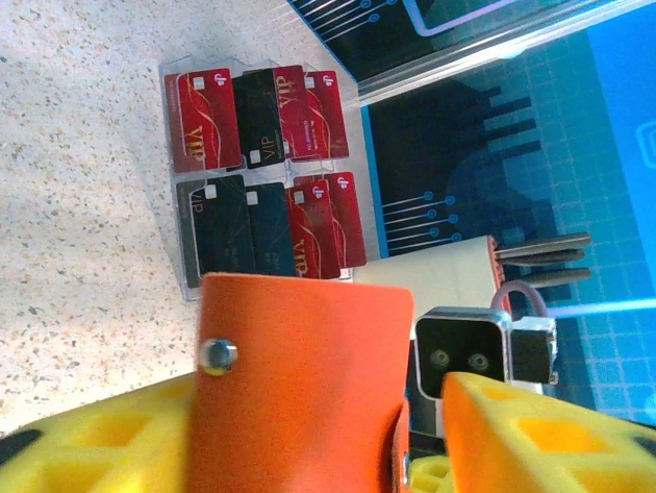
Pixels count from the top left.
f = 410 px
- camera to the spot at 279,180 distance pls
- Around 34.7 centimetres.
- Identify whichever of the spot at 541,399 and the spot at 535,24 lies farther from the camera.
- The spot at 535,24.
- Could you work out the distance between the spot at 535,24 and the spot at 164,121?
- Around 70.6 centimetres.
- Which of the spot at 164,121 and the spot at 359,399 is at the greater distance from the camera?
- The spot at 164,121.
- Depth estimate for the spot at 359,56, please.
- Around 78.3 centimetres.
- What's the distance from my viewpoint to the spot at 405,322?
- Around 8.8 centimetres.
